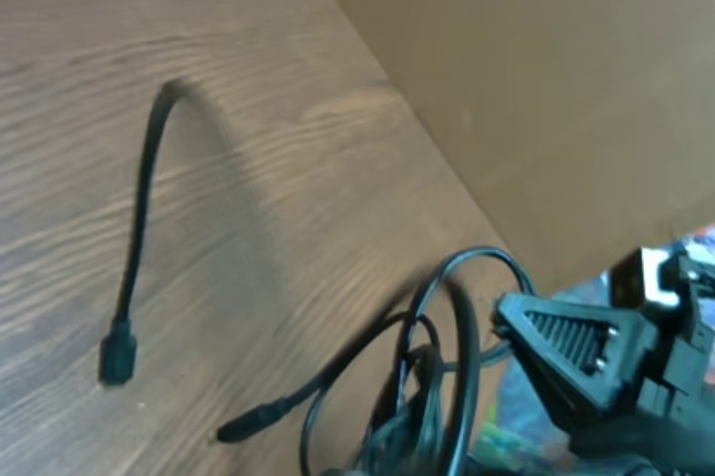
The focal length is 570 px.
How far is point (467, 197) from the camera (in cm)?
90.9
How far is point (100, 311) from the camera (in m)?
0.412
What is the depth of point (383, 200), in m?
0.736
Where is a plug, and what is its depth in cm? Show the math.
Pixel: (120, 344)
Opposite edges: (118, 322), (118, 384)
Size in pixels = 384 − 322 = 62 px
Actual size ≈ 4.7 cm
Depth = focal length × actual size ÷ size in pixels = 570 × 4.7 ÷ 62 = 43.2 cm
